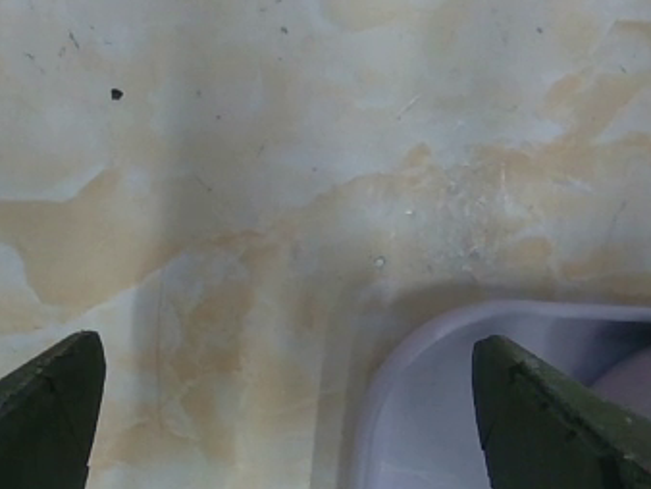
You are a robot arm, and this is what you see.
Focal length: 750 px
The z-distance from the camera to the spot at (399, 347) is 181 mm.
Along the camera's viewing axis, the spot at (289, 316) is 176 mm out.
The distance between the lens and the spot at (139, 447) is 174 mm.
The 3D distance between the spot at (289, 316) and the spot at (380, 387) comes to 28 mm.
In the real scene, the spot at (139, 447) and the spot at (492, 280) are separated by 93 mm, point to point.
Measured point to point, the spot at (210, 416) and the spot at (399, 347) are 48 mm apart.
